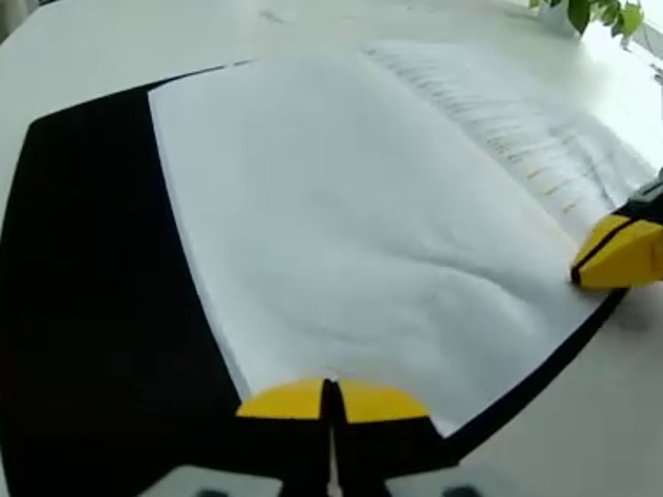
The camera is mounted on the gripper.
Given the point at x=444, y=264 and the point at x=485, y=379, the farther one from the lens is the point at x=444, y=264.
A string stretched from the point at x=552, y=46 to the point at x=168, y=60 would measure 24.5 in.
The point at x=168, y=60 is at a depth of 11.5 in.
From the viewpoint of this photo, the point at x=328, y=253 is 6.4 in away.
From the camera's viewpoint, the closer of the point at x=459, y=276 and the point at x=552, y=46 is the point at x=459, y=276.
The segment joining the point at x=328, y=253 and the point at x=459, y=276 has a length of 2.3 in.
